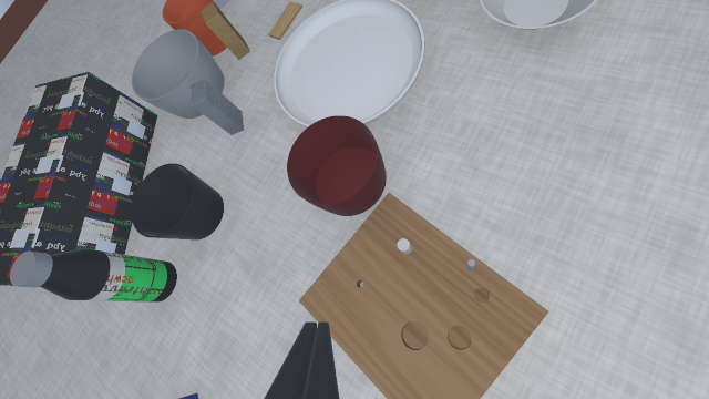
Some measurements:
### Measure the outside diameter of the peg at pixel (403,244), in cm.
About 1 cm

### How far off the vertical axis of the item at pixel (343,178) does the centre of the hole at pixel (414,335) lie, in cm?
About 17 cm

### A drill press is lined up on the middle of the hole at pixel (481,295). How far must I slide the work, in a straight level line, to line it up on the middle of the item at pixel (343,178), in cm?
About 18 cm

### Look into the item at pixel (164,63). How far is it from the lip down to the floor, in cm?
About 6 cm

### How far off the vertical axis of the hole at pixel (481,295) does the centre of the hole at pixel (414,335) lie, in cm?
About 7 cm

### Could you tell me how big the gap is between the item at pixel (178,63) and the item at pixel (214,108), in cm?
About 3 cm

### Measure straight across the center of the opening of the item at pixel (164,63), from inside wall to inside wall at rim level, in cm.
About 11 cm

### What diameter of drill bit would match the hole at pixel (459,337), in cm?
About 2 cm

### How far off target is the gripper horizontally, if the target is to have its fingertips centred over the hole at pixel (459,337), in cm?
About 4 cm

